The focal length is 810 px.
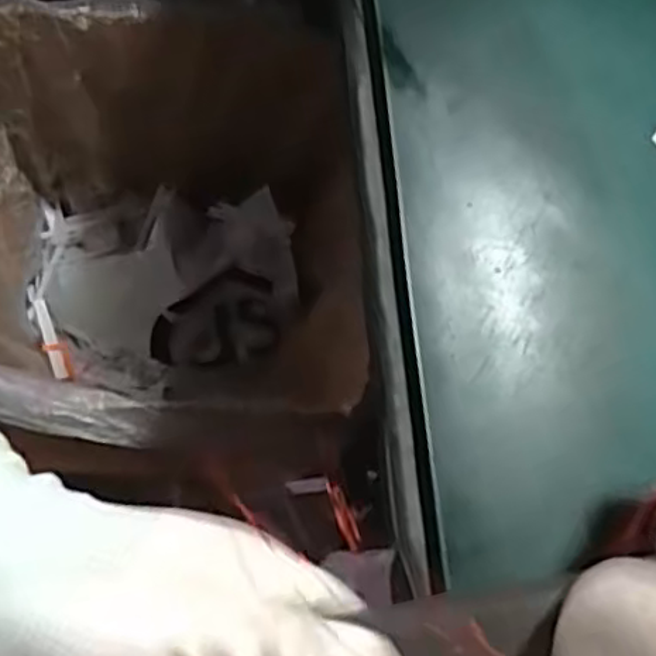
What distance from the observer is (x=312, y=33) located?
82.8cm

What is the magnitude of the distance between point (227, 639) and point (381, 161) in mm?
197

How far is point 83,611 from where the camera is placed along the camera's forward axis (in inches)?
8.94

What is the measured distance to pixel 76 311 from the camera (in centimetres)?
93.1

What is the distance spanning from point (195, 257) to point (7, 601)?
0.633 m

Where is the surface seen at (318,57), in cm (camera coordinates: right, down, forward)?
(-1.1, -28.8, 83.1)

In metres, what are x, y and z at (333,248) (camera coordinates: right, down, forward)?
(0.005, -0.078, 0.773)

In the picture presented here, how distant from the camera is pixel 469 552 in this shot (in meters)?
0.315

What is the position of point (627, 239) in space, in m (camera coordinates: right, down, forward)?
(0.130, -0.040, 0.359)

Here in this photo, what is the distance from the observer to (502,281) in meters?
0.339

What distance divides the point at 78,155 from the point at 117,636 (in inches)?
27.07

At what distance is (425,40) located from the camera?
36.0 cm

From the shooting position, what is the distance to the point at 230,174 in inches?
35.87

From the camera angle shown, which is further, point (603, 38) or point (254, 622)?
point (603, 38)

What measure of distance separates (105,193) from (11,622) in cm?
79.7

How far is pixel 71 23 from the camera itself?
0.666 metres

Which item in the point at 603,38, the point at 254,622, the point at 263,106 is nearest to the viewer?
the point at 254,622

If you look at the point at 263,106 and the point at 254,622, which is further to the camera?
the point at 263,106

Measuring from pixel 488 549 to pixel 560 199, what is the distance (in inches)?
5.86

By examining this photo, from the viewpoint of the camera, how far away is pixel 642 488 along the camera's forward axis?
323 millimetres

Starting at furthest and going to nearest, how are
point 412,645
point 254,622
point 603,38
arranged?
point 603,38 → point 412,645 → point 254,622

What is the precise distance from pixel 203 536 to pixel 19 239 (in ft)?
2.186
